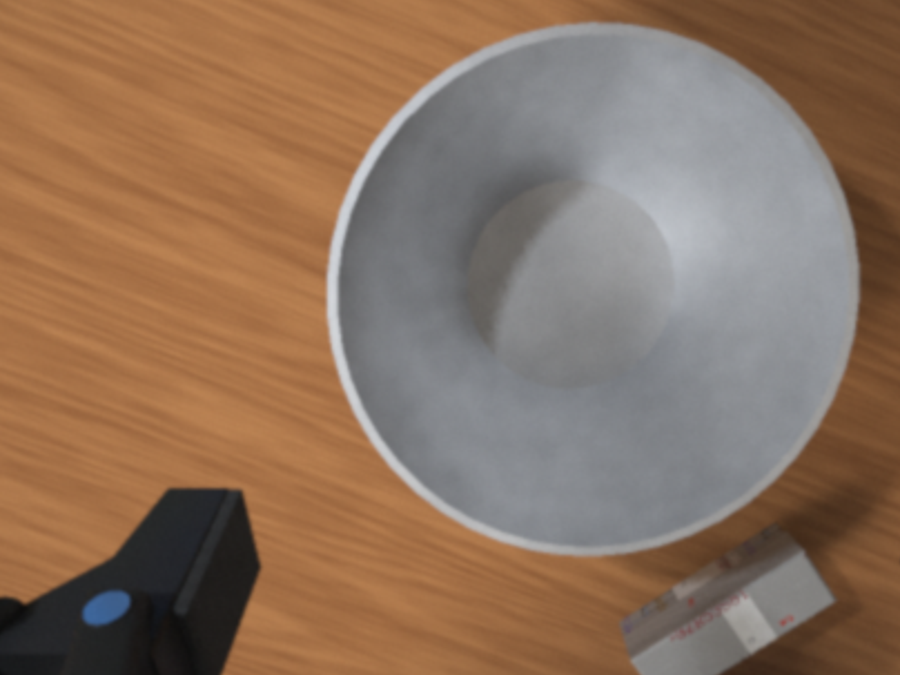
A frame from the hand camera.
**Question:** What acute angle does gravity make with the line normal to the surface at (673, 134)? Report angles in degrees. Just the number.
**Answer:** 63

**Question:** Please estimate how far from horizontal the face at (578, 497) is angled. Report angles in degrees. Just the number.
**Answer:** 67

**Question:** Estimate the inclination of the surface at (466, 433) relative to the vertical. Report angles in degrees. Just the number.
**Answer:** 27

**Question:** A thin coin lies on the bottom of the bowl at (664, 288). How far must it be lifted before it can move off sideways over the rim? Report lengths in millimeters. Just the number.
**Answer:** 64

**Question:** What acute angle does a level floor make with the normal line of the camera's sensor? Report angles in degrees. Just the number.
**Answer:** 81

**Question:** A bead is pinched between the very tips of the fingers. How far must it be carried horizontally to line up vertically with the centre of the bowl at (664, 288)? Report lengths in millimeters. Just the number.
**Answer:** 24

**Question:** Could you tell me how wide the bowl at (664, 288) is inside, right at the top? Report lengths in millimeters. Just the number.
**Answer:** 132

